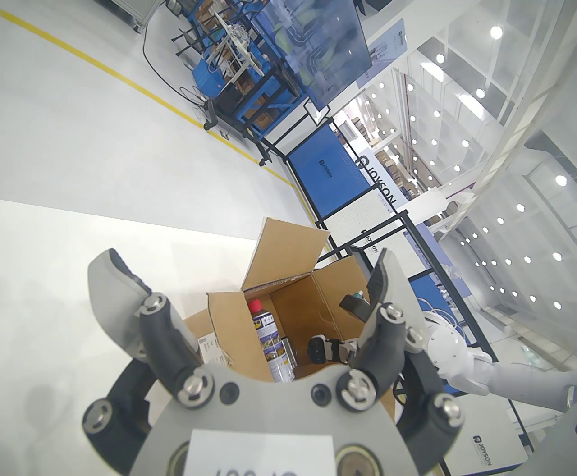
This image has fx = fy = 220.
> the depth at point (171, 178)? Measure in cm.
157.7
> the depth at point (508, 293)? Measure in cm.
513.4
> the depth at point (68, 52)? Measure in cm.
134.1
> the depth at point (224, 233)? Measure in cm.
171.8
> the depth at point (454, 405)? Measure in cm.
6.4
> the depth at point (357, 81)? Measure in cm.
311.7
